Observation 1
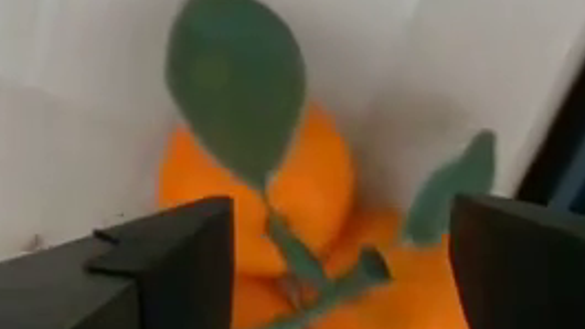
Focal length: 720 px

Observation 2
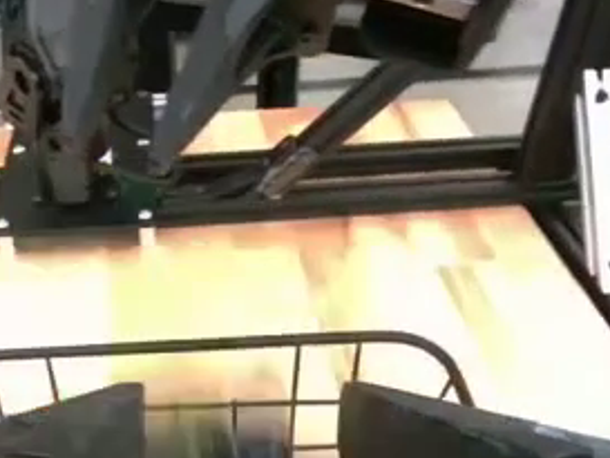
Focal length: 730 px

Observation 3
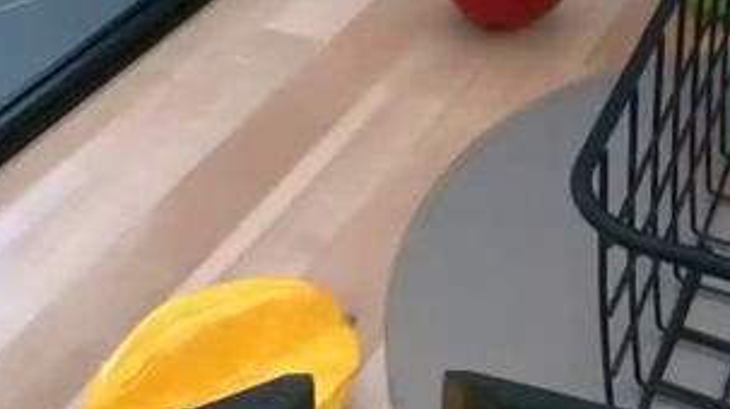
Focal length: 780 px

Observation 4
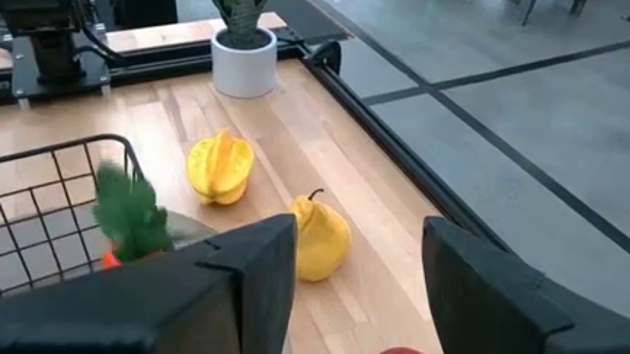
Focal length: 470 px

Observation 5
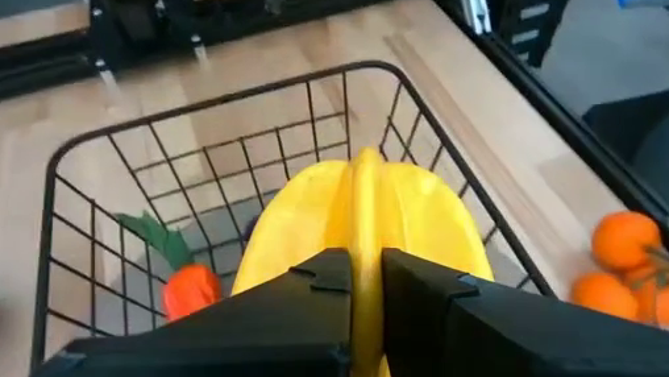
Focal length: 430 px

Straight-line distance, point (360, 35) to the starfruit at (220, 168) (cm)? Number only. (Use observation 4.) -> 272.2
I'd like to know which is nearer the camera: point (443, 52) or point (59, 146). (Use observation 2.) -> point (443, 52)
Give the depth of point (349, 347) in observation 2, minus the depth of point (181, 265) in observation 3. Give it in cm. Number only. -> 9.7
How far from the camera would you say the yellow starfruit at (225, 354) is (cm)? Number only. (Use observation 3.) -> 26.2
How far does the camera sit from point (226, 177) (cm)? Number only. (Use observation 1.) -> 16.9
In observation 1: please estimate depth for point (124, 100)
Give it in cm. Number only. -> 18.7
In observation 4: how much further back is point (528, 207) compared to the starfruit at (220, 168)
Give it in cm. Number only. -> 140.0
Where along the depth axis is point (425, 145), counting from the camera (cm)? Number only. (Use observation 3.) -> 42.2
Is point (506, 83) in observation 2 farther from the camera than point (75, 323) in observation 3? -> Yes
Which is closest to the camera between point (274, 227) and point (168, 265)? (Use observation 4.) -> point (168, 265)
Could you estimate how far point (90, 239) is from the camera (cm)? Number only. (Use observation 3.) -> 38.8
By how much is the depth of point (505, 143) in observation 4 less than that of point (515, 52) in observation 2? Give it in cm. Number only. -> 51.4
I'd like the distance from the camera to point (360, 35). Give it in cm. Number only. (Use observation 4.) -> 302.8
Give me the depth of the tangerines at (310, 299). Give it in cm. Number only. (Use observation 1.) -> 18.7
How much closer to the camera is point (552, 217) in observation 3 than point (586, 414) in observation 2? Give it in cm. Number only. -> 7.1
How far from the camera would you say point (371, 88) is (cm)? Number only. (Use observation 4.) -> 251.6
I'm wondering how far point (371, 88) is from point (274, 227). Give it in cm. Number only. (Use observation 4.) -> 248.8
